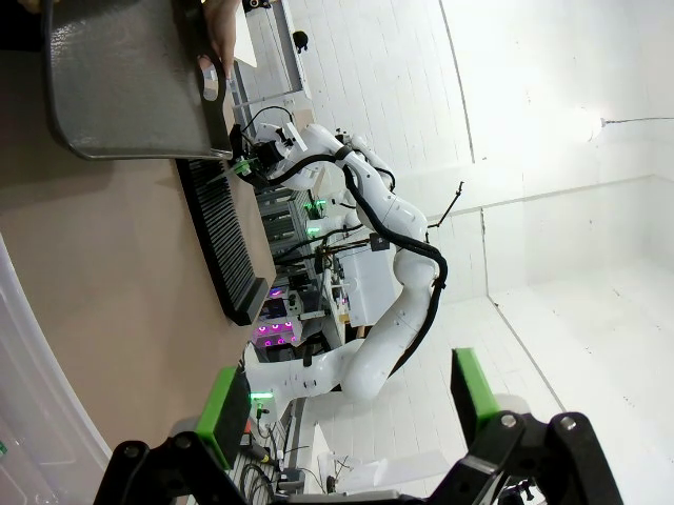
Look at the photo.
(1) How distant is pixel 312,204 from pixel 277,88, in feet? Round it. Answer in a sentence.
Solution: In the real scene, pixel 277,88 and pixel 312,204 are separated by 5 feet, point to point.
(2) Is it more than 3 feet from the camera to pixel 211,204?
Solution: no
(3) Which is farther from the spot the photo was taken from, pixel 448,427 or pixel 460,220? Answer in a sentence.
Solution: As for pixel 448,427 and pixel 460,220, the farther away is pixel 460,220.
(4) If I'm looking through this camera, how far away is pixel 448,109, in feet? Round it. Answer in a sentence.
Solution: Pixel 448,109 appears at a camera distance of 13 feet.
